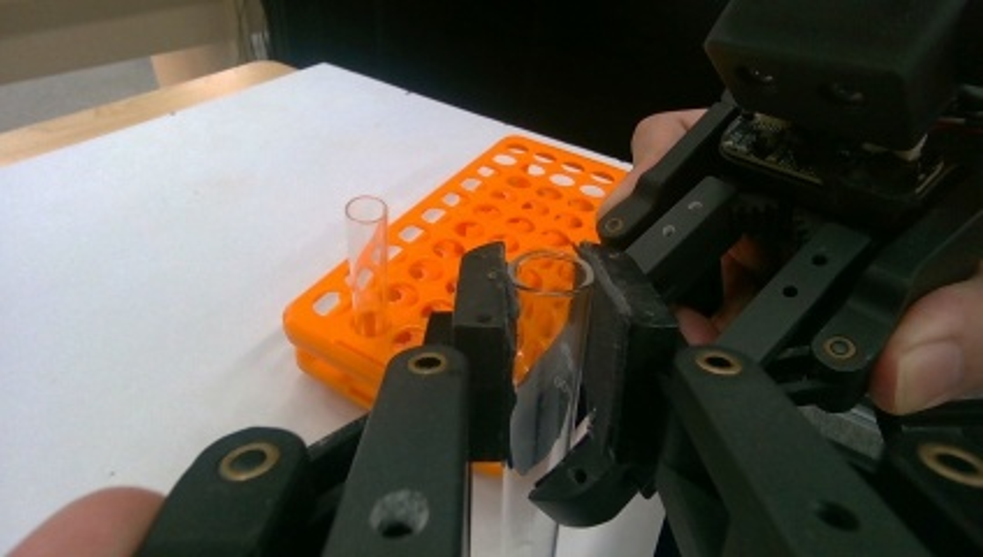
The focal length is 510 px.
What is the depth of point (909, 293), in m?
0.098
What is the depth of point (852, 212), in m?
0.114
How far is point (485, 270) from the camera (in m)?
0.097
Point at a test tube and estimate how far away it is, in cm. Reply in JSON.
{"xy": [367, 212], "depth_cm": 17.9}
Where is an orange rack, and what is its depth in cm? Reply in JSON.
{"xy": [520, 200], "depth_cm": 32.1}
